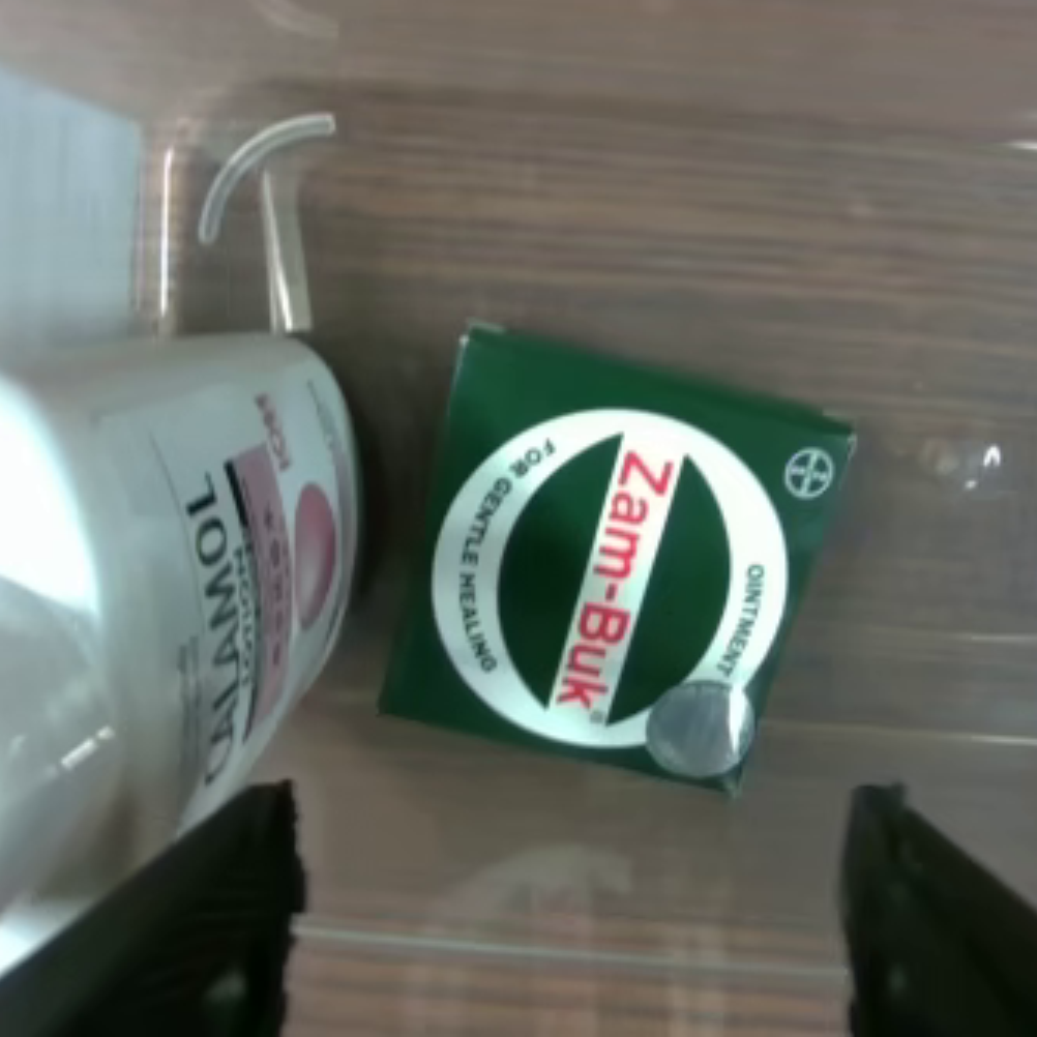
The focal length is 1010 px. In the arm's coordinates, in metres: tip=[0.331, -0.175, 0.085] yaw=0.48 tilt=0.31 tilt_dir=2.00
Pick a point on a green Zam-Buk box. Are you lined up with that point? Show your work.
Green Zam-Buk box: pixel (641, 482)
Spot straight below the gripper: (565, 627)
Error right in the image ≈ 0.011 m
Error up in the image ≈ 0.024 m
Image right, in the arm's axes = (cos(yaw), sin(yaw)) = (cos(0.48), sin(0.48)) = (0.887, 0.462)
Image up, in the arm's axes = (-sin(yaw), cos(yaw)) = (-0.462, 0.887)
Move = error right × image right + error up × image up = 0.011 × (0.887, 0.462) + 0.024 × (-0.462, 0.887) = (-0.001, 0.026) m
Goal = tip + move = (0.331, -0.175) + (-0.001, 0.026) = (0.330, -0.149) m
Length of the move = √((-0.001)² + 0.026²) = 0.026 m
Lined up (within 0.02 m)? 0.026 ≥ 0.02, so no
